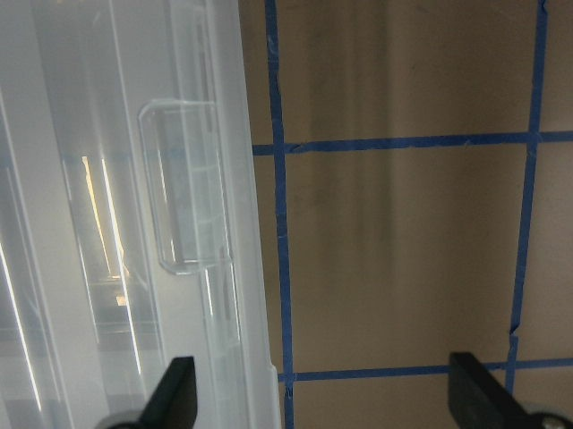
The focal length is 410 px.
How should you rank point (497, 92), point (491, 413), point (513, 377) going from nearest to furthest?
point (491, 413)
point (497, 92)
point (513, 377)

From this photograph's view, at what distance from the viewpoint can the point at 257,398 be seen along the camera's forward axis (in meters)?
0.27

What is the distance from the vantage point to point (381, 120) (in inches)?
14.92

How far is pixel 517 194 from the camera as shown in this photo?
0.40 meters

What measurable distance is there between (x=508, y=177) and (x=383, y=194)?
12.0 centimetres

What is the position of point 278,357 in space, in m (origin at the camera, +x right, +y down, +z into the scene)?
(-0.014, 0.153, 0.434)

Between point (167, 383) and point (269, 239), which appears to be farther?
point (269, 239)

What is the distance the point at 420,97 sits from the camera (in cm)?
37.5

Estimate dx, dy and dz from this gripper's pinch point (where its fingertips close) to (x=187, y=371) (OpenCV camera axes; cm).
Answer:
(-4.5, -0.8, -2.5)

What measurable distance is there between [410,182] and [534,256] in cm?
15.0

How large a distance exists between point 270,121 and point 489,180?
0.702 feet

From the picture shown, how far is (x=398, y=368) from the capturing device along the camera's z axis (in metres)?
0.44

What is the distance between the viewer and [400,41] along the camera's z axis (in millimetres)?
363

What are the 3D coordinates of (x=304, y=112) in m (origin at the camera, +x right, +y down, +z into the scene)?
(0.012, -0.091, 0.376)

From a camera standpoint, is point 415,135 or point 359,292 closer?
point 415,135

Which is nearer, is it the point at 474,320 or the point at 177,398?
the point at 177,398

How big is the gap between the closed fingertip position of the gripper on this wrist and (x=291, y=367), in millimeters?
297

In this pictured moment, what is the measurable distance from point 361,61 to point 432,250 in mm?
194

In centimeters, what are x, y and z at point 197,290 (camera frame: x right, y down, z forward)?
(-7.3, 6.1, 31.9)

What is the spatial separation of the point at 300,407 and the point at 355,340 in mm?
99

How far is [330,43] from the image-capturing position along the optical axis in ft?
1.19

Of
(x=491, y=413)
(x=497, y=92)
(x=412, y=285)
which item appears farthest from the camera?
(x=412, y=285)

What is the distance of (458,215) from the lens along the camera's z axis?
40.1 centimetres

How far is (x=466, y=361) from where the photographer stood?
5.36 inches

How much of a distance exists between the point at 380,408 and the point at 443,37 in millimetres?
381

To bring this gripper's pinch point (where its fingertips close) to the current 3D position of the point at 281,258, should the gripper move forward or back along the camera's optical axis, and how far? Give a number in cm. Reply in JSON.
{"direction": "forward", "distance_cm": 24.9}

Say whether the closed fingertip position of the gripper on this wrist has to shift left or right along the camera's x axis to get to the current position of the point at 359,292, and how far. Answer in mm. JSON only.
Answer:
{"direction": "right", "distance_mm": 57}
